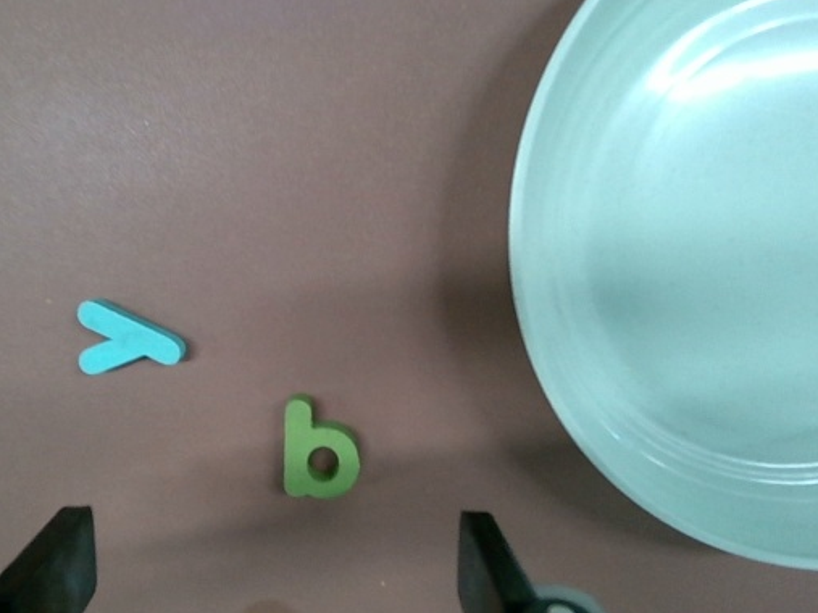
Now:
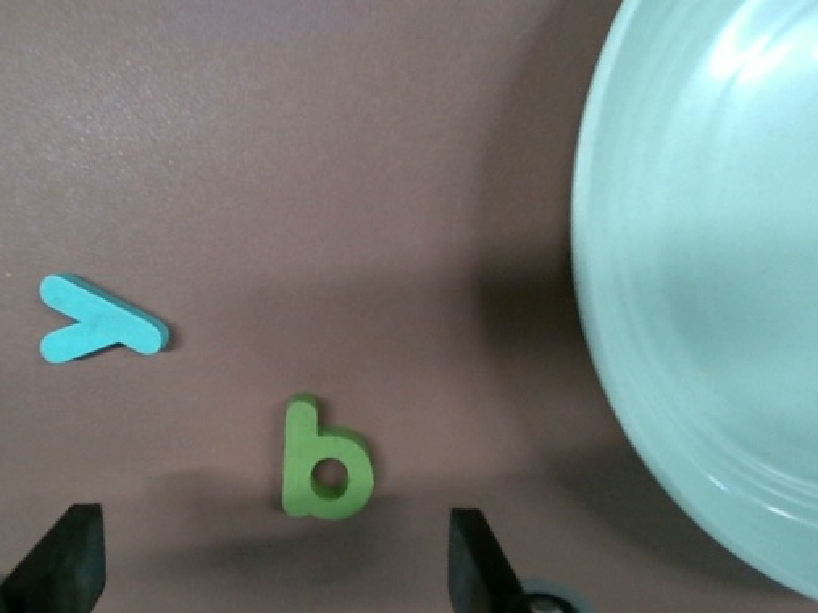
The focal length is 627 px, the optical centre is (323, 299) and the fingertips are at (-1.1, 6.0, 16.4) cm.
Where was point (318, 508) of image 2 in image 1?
[314, 489]
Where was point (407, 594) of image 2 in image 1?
[391, 560]
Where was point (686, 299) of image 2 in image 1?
[611, 307]
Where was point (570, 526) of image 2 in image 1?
[524, 498]
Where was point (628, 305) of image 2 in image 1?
[562, 312]
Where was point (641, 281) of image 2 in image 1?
[573, 291]
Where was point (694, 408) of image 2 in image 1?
[622, 397]
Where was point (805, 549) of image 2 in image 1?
[715, 510]
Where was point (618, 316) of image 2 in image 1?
[552, 324]
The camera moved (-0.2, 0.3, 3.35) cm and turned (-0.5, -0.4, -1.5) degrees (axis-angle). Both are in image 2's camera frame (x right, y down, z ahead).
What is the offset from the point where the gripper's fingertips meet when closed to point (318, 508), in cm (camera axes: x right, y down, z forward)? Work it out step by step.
Same point in image 1: (314, 489)
Lens distortion: small
Corrected for the turn = (314, 489) rotated by (0.5, 0.4, 1.5) degrees = (314, 483)
Parallax in y = 483 - 508 = -25 px
Pixels from centre = 483 - 299 = 184 px
Depth = (focal length * move down - pixels from centre * move ahead) / parallax = (627 * 0.3 - 184 * 3.35) / (-25) = (188.1 - 616.4) / (-25) = -428.3 / (-25) = 17.1 cm
Right of the camera = (x - centre x) * depth / focal length = (318 - 323) * 17.1 / 627 = -0.1 cm
Down from the camera = (y - centre y) * depth / focal length = (508 - 299) * 17.1 / 627 = 5.7 cm
Offset = (right, down, depth) - fingertips = (-0.1, 5.7, 17.1) - (-1.1, 6.0, 16.4) = (1.0, -0.3, 0.7) cm
Between the fingers? maybe
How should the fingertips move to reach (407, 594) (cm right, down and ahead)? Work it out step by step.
Same point in image 1: (391, 560)
Lens distortion: small
Corrected for the turn = (391, 560) rotated by (0.5, 0.4, 1.5) degrees = (388, 556)
Parallax in y = 556 - 594 = -38 px
Pixels from centre = 556 - 299 = 257 px
Depth = (focal length * move down - pixels from centre * move ahead) / parallax = (627 * 0.3 - 257 * 3.35) / (-38) = (188.1 - 860.95) / (-38) = -672.85 / (-38) = 17.7 cm
Right of the camera = (x - centre x) * depth / focal length = (407 - 323) * 17.7 / 627 = 2.4 cm
Down from the camera = (y - centre y) * depth / focal length = (594 - 299) * 17.7 / 627 = 8.3 cm
Offset = (right, down, depth) - fingertips = (2.4, 8.3, 17.7) - (-1.1, 6.0, 16.4) = (3.5, 2.3, 1.3) cm
Between the fingers? no
